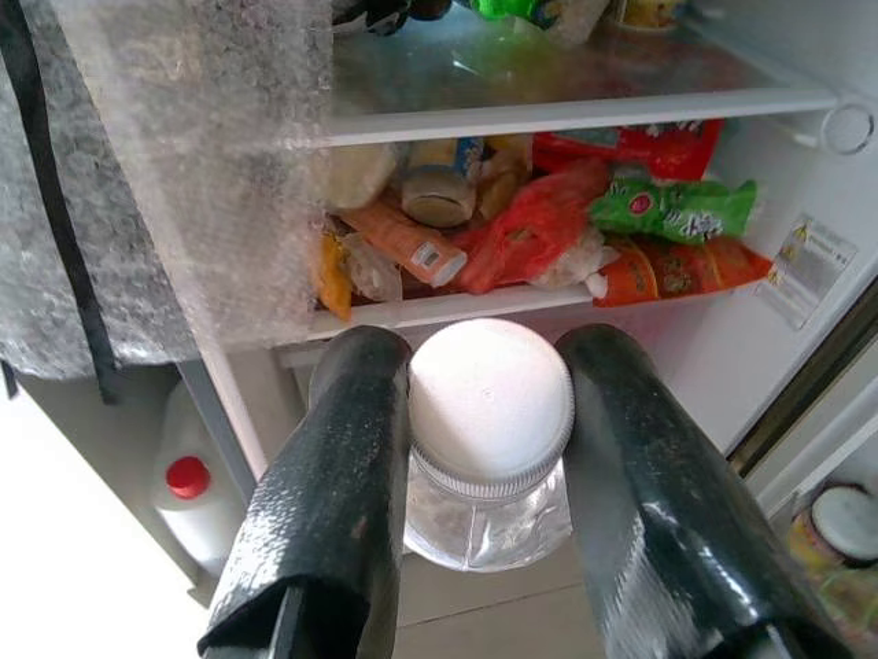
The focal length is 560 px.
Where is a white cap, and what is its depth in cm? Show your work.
Location: (491, 390)
Endpoints: (491, 319), (491, 499)
Apparent size = 499 - 319 = 180 px
Real size ≈ 3.0 cm
Depth = focal length · real size / apparent size = 560 · 3.0 / 180 = 9.3 cm
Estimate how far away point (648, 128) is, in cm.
49.6
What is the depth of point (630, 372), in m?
0.080
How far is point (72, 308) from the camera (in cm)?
29.6
